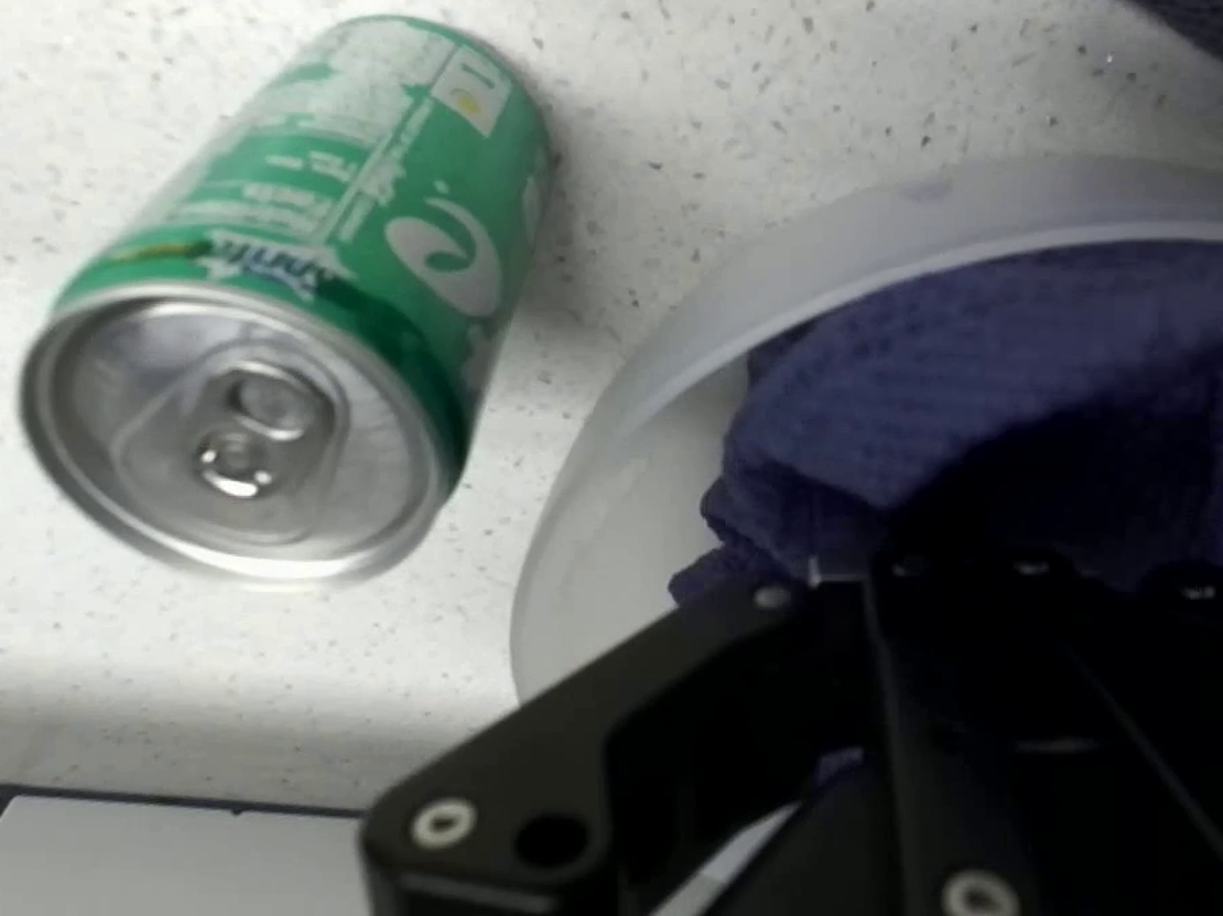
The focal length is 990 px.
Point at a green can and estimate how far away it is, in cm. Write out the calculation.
Position in the image: (307, 256)
Opposite edges: (180, 172), (467, 460)
Size in pixels = sqrt((467 - 180)**2 + (460 - 172)**2) = 407 px
Actual size ~ 5.5 cm
Depth = focal length * actual size / size in pixels = 990 * 5.5 / 407 = 13.4 cm
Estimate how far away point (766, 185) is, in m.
0.22
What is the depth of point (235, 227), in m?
0.12
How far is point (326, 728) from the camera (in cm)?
34.8
